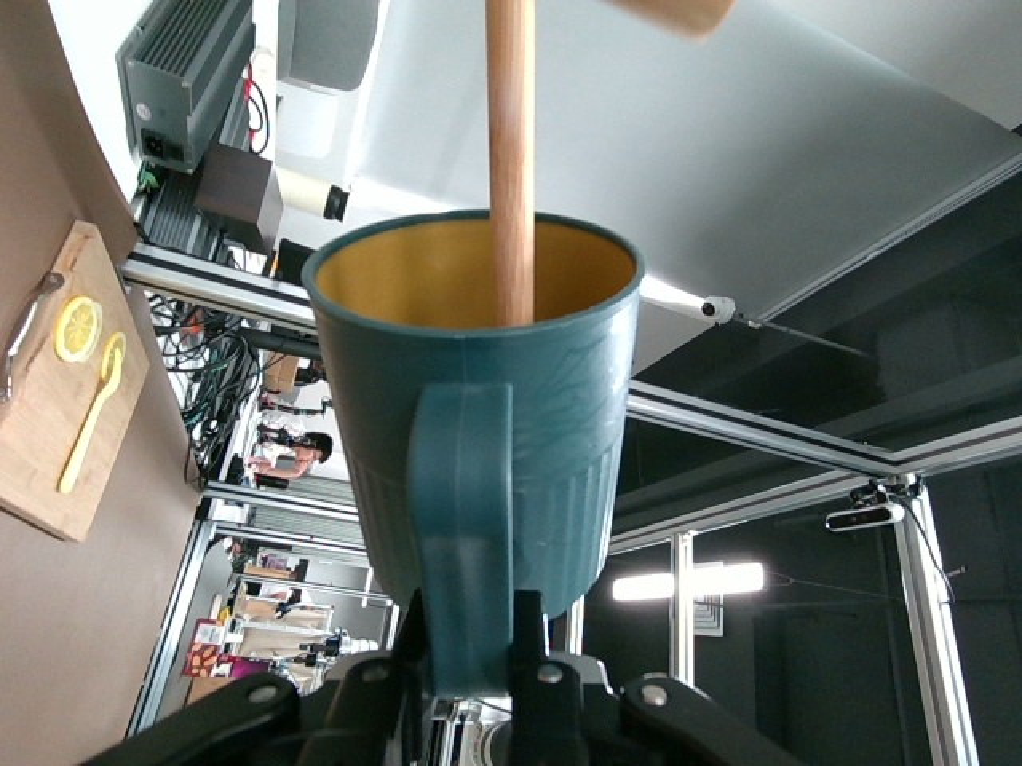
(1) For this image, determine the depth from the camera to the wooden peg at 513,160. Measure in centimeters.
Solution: 13.2 cm
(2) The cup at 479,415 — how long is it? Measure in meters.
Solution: 0.114 m
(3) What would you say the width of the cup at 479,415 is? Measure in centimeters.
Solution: 6.3 cm
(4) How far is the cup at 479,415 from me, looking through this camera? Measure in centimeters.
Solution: 10.9 cm
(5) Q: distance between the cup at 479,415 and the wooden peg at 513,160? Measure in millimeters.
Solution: 59 mm
